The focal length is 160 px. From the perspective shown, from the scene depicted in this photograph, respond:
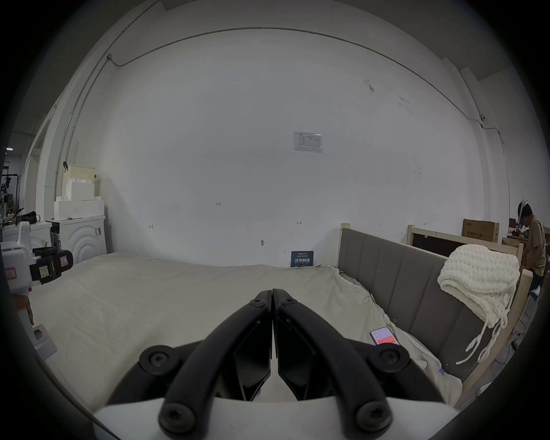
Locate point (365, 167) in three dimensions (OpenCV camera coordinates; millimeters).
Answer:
(766, -454, 1203)

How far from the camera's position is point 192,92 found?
41.71 inches

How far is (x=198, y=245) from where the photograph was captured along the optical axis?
1178 millimetres

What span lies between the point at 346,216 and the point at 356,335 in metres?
0.950

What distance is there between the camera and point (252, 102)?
1.110m

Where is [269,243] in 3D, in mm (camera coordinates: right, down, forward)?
(-42, 173, 1211)

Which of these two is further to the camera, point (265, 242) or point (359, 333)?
point (265, 242)

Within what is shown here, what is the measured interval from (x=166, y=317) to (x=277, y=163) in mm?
1159

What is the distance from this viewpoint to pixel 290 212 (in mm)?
1204

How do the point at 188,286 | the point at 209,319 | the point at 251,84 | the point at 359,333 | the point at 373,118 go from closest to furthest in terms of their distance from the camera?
the point at 359,333
the point at 209,319
the point at 188,286
the point at 251,84
the point at 373,118

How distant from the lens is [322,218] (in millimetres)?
1220

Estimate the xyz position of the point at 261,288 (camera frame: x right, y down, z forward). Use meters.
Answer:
(-0.072, 0.366, 0.825)

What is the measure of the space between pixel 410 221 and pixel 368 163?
0.743 metres

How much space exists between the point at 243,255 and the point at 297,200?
576 millimetres

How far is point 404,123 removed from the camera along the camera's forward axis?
116.9 centimetres

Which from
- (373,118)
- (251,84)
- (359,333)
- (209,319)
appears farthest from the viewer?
(373,118)

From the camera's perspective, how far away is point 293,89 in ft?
3.663

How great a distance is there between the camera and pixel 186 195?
114.5cm

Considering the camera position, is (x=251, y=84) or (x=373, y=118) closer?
(x=251, y=84)

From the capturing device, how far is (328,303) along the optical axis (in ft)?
2.149

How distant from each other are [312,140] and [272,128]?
33.0 cm

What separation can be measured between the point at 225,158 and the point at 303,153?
0.599 meters

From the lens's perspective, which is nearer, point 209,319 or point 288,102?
point 209,319
